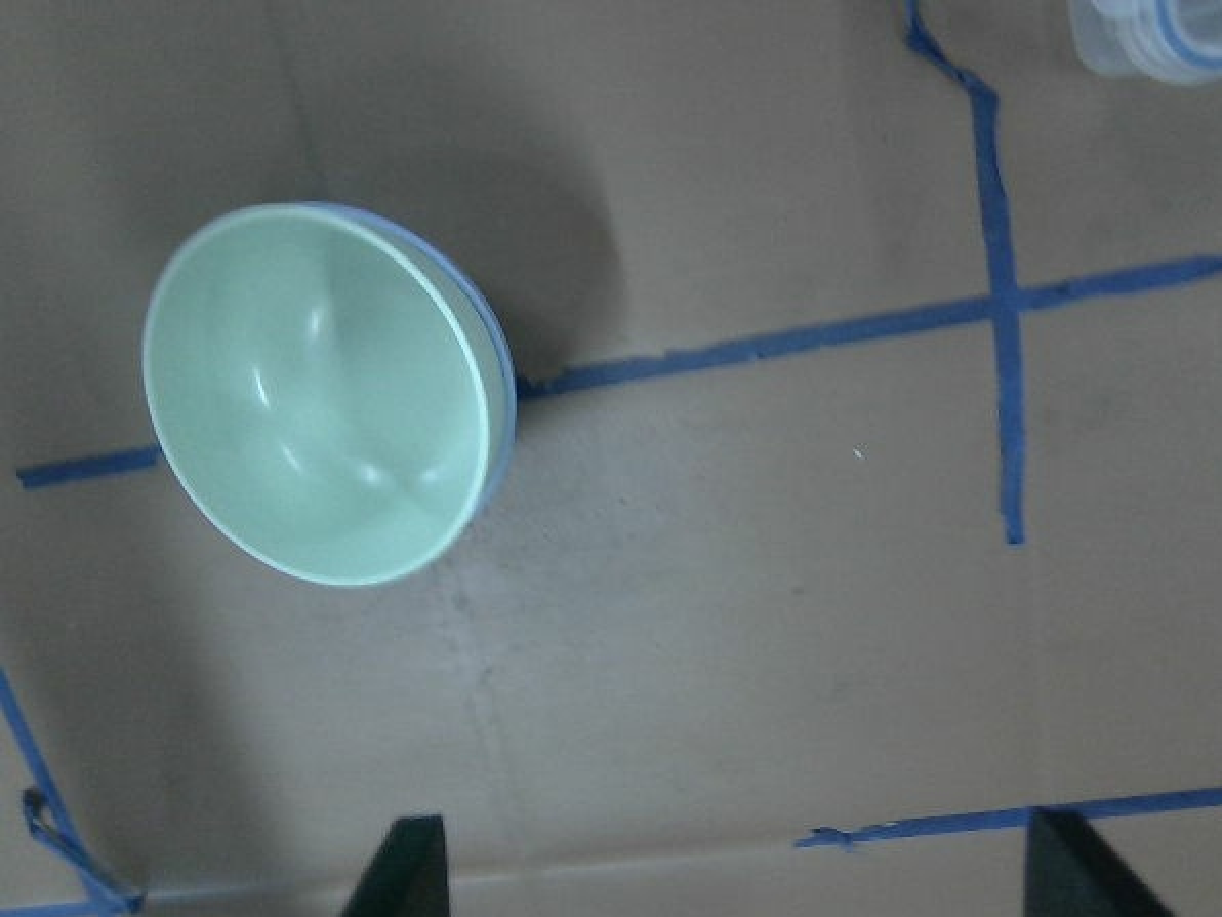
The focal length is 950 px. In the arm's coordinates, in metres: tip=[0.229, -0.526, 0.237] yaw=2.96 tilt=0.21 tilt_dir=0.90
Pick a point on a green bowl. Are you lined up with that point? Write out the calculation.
Green bowl: at (324, 364)
Where the gripper would land: (747, 473)
Offset right in the picture ≈ -0.172 m
Offset up in the picture ≈ 0.047 m
Picture right, in the arm's axes = (cos(yaw), sin(yaw)) = (cos(2.96), sin(2.96)) = (-0.984, 0.181)
Picture up, in the arm's axes = (-sin(yaw), cos(yaw)) = (-0.181, -0.984)
Move = offset right * picture right + offset up * picture up = -0.172 * (-0.984, 0.181) + 0.047 * (-0.181, -0.984) = (0.161, -0.077) m
Goal = tip + move = (0.229, -0.526) + (0.161, -0.077) = (0.390, -0.603) m
Length of the move = sqrt(0.161^2 + (-0.077)^2) = 0.178 m
Lined up (within 0.02 m)? 0.178 >= 0.02, so no
